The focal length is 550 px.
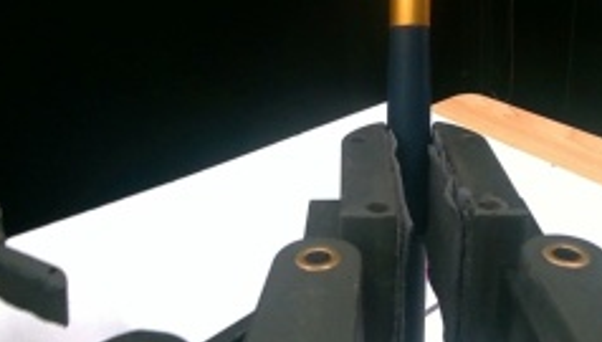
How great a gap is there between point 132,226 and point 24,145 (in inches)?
21.78

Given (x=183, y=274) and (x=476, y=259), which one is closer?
(x=476, y=259)

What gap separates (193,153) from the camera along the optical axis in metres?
1.04

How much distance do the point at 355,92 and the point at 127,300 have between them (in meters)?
0.90

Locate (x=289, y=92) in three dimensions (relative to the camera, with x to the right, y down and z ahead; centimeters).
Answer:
(-2.0, -15.7, 110.1)

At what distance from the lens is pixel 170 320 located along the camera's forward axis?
0.34 metres

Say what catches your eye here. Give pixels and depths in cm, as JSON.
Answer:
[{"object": "blue shaft", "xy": [405, 89], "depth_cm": 9.6}]

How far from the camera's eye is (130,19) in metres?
0.90

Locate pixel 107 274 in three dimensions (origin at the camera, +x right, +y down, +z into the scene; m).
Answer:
(-0.127, 0.068, 0.385)

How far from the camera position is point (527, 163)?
0.43 meters

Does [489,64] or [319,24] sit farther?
[489,64]

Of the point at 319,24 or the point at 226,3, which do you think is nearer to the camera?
the point at 226,3

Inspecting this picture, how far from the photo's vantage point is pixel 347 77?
1.17 m

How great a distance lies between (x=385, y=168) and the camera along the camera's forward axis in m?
0.09

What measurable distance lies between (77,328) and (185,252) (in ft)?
0.27

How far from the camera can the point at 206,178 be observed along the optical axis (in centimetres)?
48.2

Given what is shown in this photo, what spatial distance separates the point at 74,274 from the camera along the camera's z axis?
39.0cm

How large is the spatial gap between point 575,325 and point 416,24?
5.8 cm
